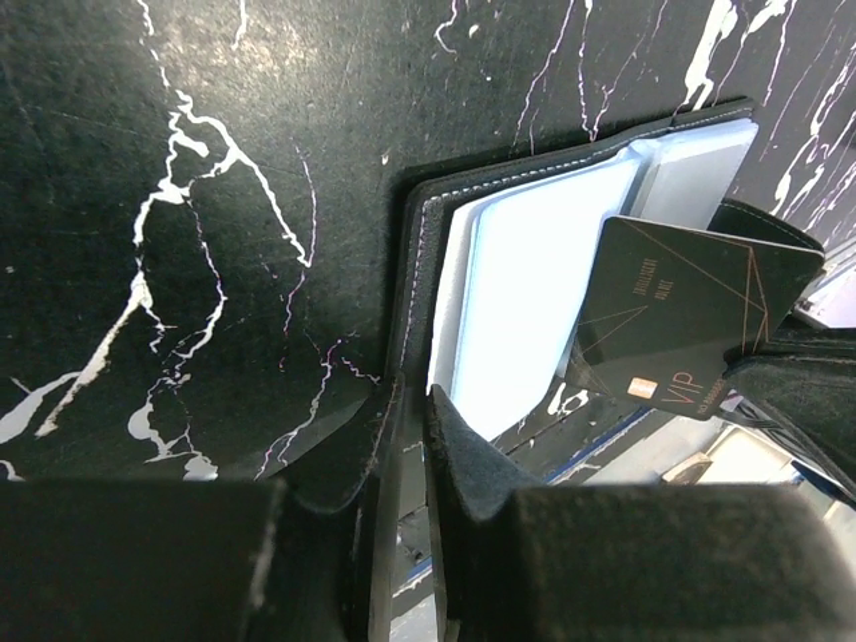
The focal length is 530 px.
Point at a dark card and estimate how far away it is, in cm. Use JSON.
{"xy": [682, 301], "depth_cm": 16.3}
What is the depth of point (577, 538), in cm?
3.2
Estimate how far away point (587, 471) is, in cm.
38.5
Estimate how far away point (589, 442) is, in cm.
34.6
